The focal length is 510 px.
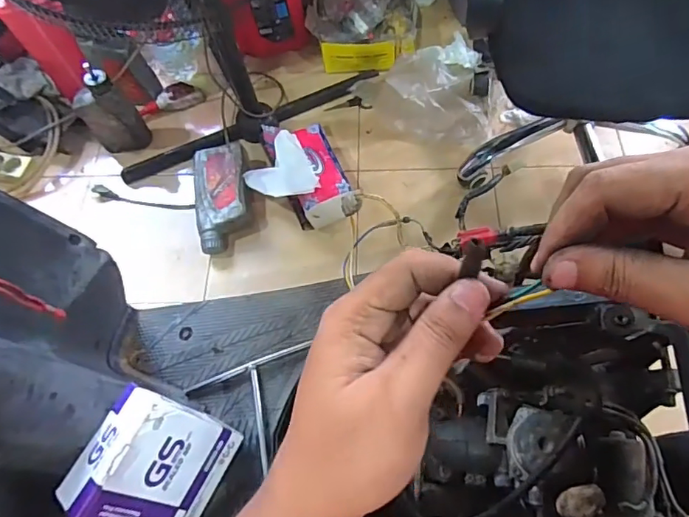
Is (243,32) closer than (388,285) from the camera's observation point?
No

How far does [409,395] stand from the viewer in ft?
0.67

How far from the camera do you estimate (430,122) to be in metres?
1.14

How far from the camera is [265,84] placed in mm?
1238

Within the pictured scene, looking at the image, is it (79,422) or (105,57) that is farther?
(105,57)

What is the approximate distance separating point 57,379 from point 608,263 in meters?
0.55

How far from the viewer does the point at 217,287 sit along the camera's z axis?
104.2 cm

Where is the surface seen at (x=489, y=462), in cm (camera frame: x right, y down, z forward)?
(12.9, 17.9, 45.6)

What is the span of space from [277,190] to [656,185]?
0.87 meters

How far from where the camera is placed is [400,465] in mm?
210

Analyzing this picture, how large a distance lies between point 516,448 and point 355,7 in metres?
1.10

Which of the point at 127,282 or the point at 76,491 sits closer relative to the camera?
the point at 76,491

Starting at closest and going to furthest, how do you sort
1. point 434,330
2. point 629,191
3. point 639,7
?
1. point 629,191
2. point 434,330
3. point 639,7

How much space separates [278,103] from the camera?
1.20 metres

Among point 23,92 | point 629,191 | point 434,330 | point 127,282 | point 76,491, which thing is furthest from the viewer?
point 23,92

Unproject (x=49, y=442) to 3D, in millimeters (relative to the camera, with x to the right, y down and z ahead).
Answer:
(-293, 181, 556)

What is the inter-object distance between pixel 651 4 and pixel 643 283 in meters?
0.77

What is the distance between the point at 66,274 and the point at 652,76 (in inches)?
33.65

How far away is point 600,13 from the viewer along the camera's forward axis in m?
0.74

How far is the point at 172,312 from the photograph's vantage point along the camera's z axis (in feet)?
2.57

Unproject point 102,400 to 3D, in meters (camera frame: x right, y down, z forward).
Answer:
(-0.262, 0.153, 0.597)

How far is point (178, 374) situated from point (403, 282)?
1.919 feet

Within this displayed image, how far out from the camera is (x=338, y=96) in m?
1.19
